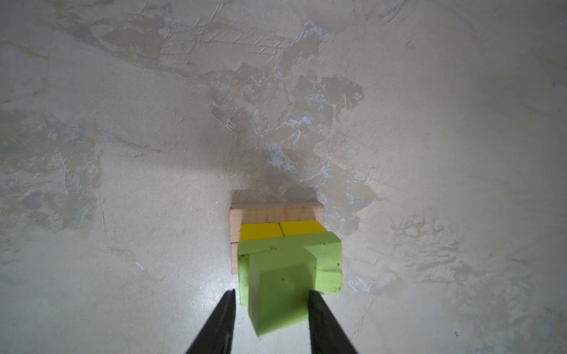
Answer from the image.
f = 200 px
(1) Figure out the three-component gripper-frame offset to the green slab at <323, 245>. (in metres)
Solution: right 0.030 meters, up 0.002 meters, forward 0.021 meters
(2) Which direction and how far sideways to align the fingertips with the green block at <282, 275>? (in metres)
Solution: right 0.005 meters
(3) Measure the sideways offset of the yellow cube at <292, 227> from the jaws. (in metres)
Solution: right 0.016 meters
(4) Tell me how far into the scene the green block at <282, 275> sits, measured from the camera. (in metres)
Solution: around 0.091 meters
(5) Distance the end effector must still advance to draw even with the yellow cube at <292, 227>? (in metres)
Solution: around 0.049 meters
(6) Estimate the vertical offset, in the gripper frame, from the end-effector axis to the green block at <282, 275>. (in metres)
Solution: up 0.006 meters
